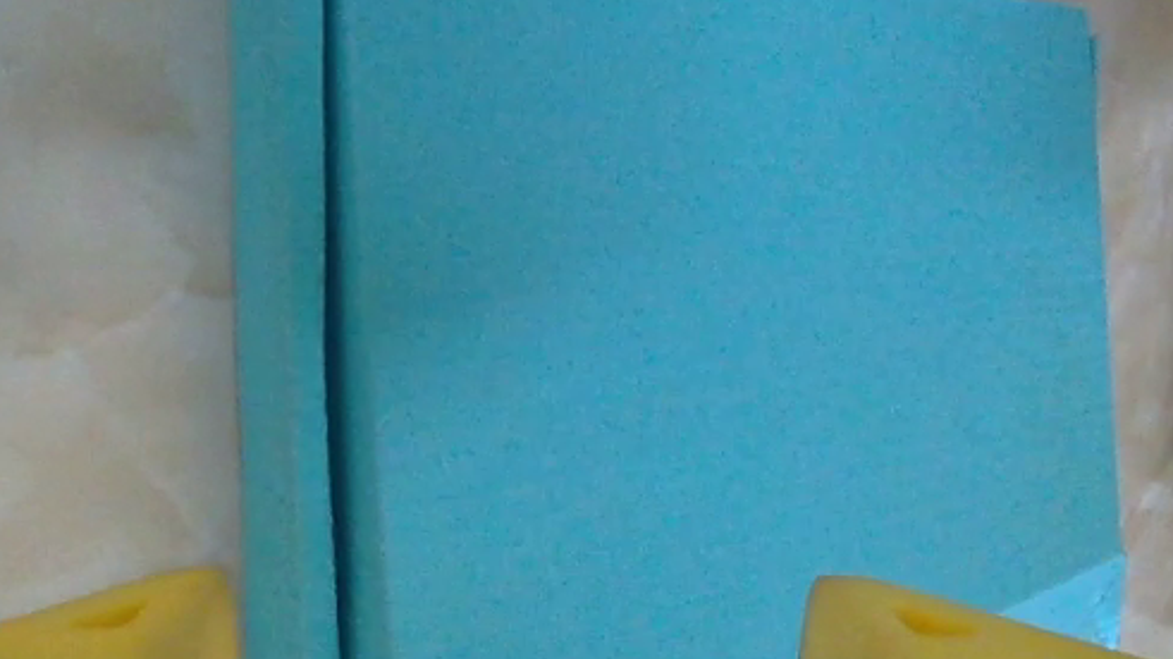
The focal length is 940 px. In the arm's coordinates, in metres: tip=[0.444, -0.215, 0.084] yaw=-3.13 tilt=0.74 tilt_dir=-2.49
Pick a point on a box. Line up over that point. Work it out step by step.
Box: pixel (694, 368)
Spot straight below the gripper: (390, 547)
Error right in the image ≈ 0.051 m
Error up in the image ≈ 0.018 m
Image right, in the arm's axes = (cos(yaw), sin(yaw)) = (cos(-3.13), sin(-3.13)) = (-1.000, -0.012)
Image up, in the arm's axes = (-sin(yaw), cos(yaw)) = (0.012, -1.000)
Move = error right × image right + error up × image up = 0.051 × (-1.000, -0.012) + 0.018 × (0.012, -1.000) = (-0.051, -0.019) m
New position = tip + move = (0.444, -0.215) + (-0.051, -0.019) = (0.393, -0.234) m
Length of the move = √((-0.051)² + (-0.019)²) = 0.054 m
Lined up before moving (within 0.02 m)? 0.054 ≥ 0.02, so no
